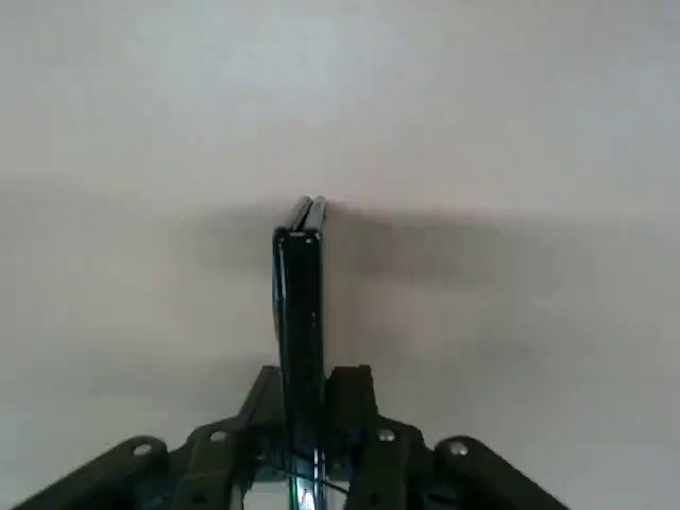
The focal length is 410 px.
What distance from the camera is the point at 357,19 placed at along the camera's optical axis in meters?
0.160

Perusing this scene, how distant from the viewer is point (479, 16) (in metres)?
0.159

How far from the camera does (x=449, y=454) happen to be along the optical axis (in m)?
0.096

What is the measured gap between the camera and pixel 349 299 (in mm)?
193

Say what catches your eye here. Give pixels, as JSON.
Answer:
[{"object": "phone", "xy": [301, 308]}]

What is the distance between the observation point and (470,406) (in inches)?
8.14

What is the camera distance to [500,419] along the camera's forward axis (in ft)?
0.684

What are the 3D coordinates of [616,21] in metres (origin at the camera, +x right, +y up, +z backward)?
(0.105, 0.092, -0.157)

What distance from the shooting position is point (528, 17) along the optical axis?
0.158m

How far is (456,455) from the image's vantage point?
0.096m

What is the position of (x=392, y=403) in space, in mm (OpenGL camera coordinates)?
(25, -73, -209)
